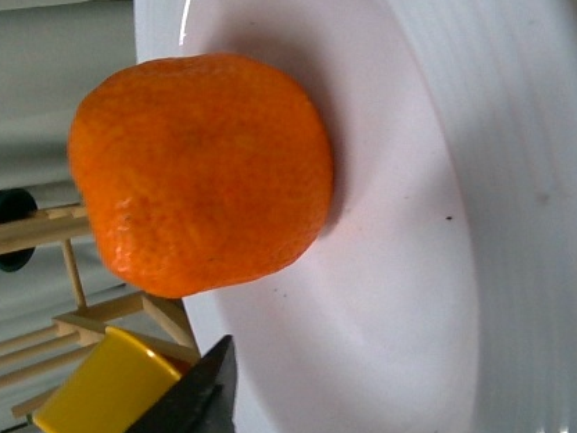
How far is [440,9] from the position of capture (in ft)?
0.23

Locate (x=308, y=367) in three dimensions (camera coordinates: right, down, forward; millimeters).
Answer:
(7, 52, 192)

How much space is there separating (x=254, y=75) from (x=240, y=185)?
0.104 feet

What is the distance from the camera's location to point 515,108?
0.07 metres

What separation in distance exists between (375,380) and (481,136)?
11.3cm

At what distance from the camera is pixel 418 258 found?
13.8 centimetres

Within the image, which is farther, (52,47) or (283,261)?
(52,47)

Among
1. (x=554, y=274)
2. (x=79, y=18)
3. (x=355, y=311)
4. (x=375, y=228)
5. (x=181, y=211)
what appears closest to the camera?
(x=554, y=274)

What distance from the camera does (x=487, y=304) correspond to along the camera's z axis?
7.8cm

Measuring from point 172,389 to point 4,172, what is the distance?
1.371 ft

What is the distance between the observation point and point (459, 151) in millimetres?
75

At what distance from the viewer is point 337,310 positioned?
18.1cm

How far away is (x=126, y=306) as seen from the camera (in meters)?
0.52

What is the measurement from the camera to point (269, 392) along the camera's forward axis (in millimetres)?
200

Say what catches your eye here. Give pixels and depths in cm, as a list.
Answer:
- plate (556, 235): 6.4 cm
- orange (199, 171): 12.7 cm

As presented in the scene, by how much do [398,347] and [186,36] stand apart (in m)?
0.12

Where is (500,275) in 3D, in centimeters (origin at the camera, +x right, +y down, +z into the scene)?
(2.9, 0.8, 7.4)

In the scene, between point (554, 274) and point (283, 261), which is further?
point (283, 261)
